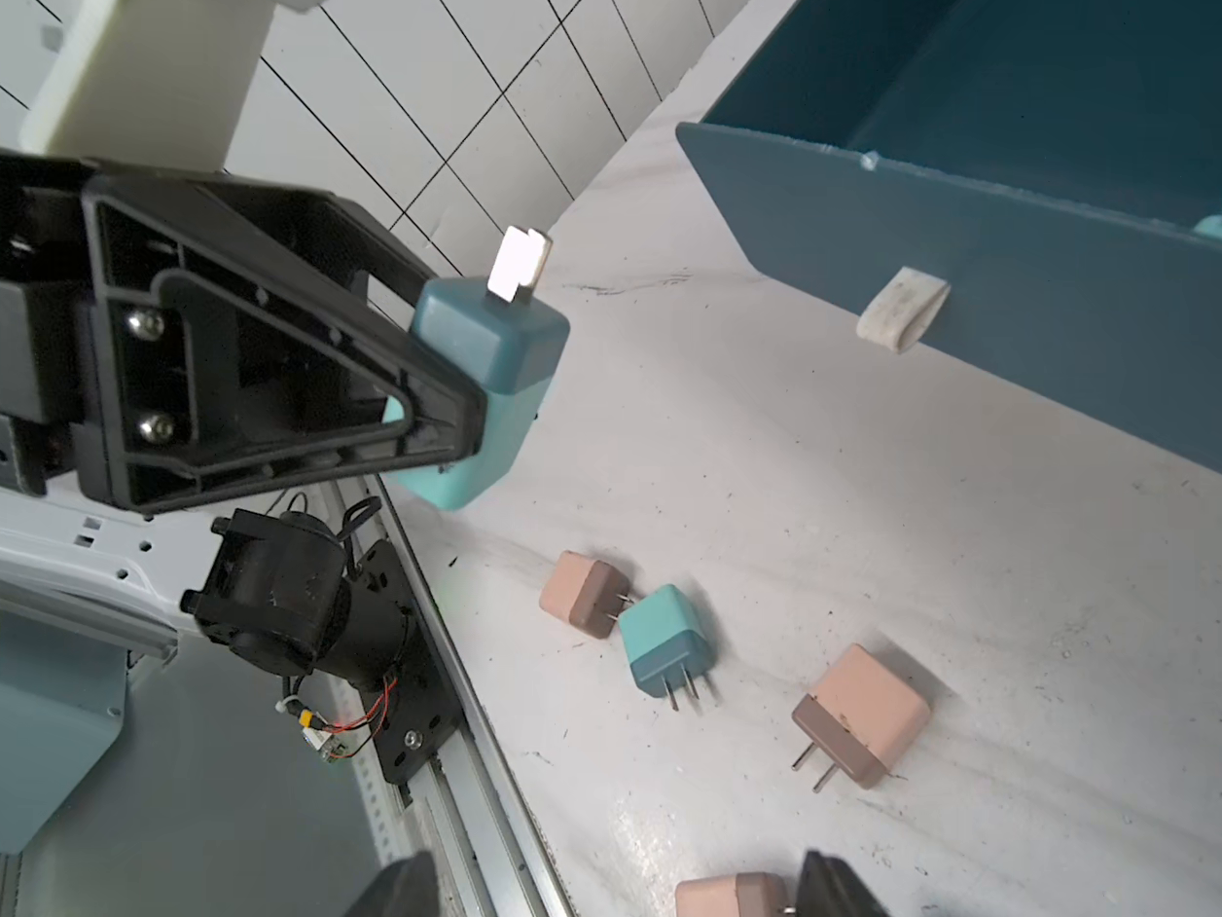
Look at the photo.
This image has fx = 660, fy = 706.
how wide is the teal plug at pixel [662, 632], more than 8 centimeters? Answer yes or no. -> no
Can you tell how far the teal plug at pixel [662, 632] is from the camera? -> Looks like 0.367 meters.
